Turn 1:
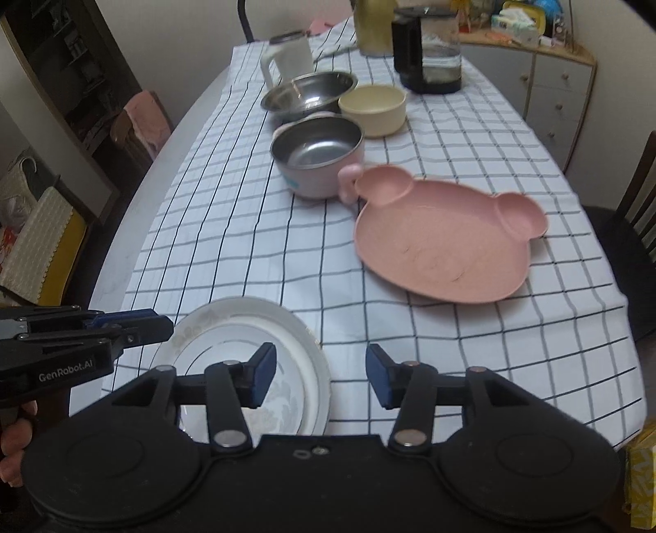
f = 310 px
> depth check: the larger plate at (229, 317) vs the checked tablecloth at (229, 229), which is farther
the checked tablecloth
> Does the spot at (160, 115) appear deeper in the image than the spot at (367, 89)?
yes
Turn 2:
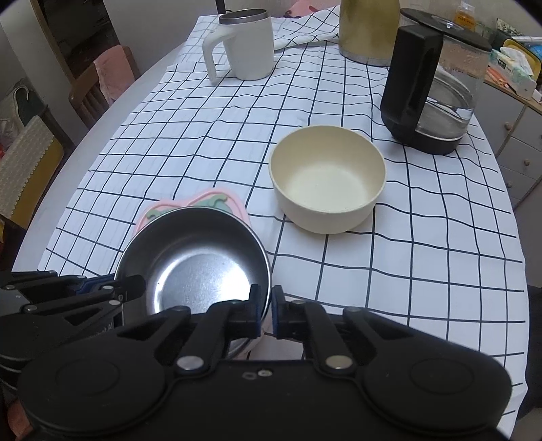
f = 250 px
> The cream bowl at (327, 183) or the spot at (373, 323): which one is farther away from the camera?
the cream bowl at (327, 183)
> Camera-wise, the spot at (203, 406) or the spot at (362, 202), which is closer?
the spot at (203, 406)
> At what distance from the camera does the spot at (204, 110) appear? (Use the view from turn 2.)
37.3 cm
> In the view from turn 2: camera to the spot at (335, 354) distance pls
6.0 cm
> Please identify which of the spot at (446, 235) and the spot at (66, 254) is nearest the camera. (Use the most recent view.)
the spot at (446, 235)
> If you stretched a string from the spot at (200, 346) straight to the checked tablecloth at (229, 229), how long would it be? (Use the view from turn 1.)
17.5 cm
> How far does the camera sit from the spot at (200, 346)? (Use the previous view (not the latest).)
30.5 cm
